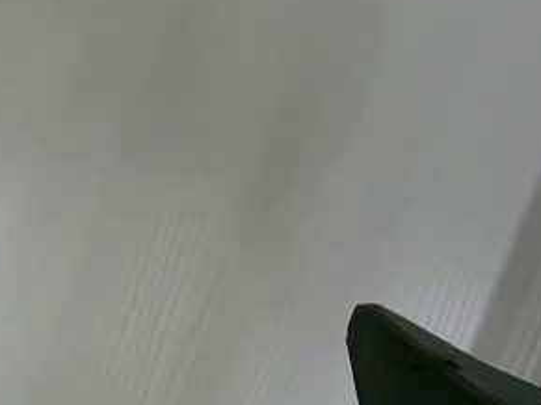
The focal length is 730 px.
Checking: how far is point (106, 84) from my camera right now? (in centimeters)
41.5 cm
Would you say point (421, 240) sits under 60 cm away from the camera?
yes
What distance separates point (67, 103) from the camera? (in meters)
0.416 m
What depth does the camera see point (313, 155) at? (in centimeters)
40.4 cm
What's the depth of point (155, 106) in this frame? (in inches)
16.2 in
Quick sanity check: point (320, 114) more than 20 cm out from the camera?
yes
